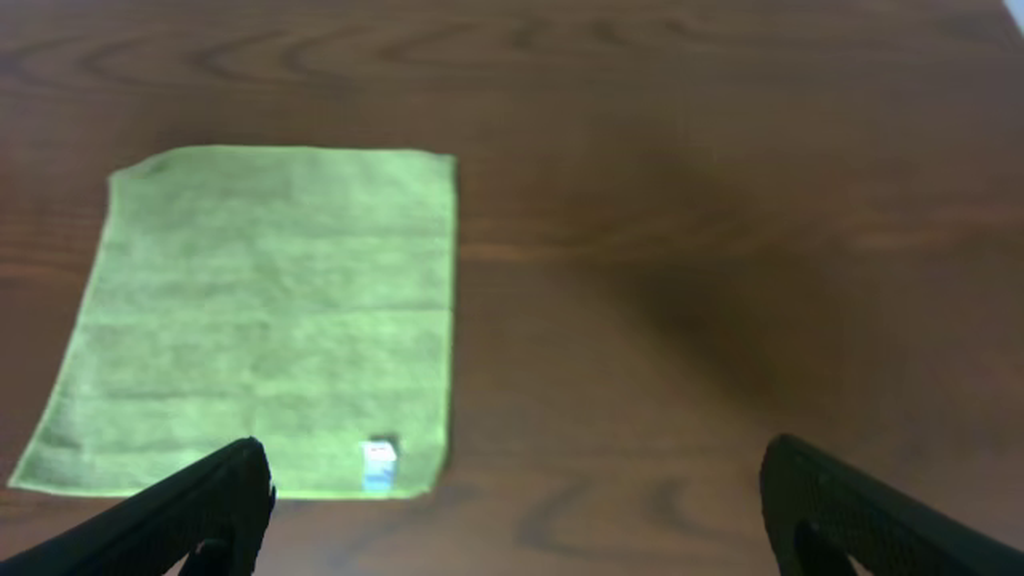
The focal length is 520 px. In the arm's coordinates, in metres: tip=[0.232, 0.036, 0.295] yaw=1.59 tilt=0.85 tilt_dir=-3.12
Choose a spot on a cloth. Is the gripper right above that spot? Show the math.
Cloth: pixel (264, 325)
Spot straight below the gripper: (509, 508)
Error right in the image ≈ -0.201 m
Error up in the image ≈ 0.137 m
Image right, in the arm's axes = (cos(yaw), sin(yaw)) = (cos(1.59), sin(1.59)) = (-0.019, 1.000)
Image up, in the arm's axes = (-sin(yaw), cos(yaw)) = (-1.000, -0.019)
Move = error right × image right + error up × image up = -0.201 × (-0.019, 1.000) + 0.137 × (-1.000, -0.019) = (-0.133, -0.204) m
Target = tip + move = (0.232, 0.036) + (-0.133, -0.204) = (0.099, -0.168) m
Length of the move = √((-0.133)² + (-0.204)²) = 0.244 m
Lined up (within 0.02 m)? 0.244 ≥ 0.02, so no
